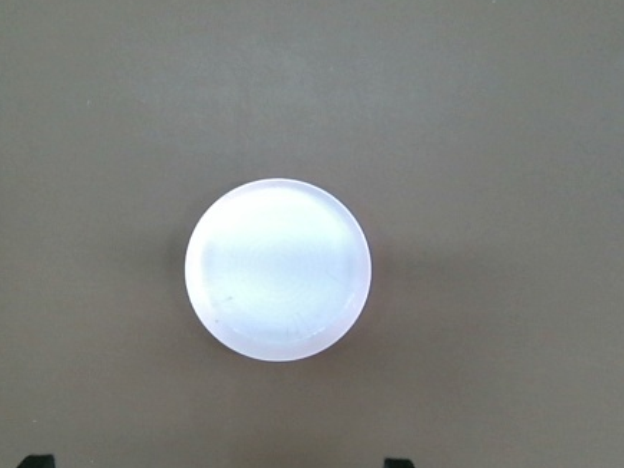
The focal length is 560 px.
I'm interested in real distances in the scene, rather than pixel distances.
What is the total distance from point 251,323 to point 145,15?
322 millimetres

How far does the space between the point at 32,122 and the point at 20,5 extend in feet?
0.370

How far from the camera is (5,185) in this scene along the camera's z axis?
55.0cm

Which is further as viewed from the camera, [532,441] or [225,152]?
[532,441]

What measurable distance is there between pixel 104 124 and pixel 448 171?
345mm

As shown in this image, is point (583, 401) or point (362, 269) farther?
point (583, 401)

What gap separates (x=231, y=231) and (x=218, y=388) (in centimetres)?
16.9

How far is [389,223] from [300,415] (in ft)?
0.733

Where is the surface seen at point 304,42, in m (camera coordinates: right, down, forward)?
(-0.008, -0.183, 0.547)

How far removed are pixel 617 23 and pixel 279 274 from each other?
15.62 inches

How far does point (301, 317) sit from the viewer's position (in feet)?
1.867

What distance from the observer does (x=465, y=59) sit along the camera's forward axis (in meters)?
0.555

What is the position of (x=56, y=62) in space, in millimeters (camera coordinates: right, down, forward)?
(-254, -170, 540)

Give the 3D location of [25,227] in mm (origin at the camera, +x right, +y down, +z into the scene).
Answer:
(-299, -7, 555)

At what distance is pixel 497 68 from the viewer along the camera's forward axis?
55.7cm

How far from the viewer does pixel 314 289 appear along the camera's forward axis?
0.567m

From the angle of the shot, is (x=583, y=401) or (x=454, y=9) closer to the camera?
(x=454, y=9)

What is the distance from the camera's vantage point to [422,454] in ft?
1.944

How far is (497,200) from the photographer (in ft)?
1.869

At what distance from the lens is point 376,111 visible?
0.557 metres

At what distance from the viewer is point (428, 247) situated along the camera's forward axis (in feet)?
1.877
